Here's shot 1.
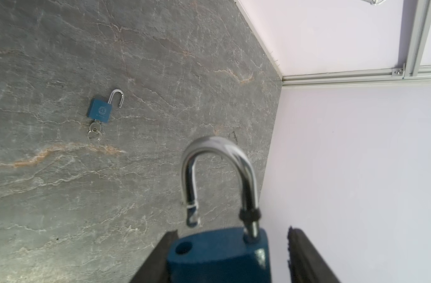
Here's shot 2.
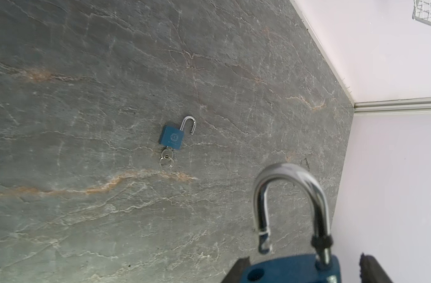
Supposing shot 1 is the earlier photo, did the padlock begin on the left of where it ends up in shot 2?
yes
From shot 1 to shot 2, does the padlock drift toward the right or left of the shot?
right
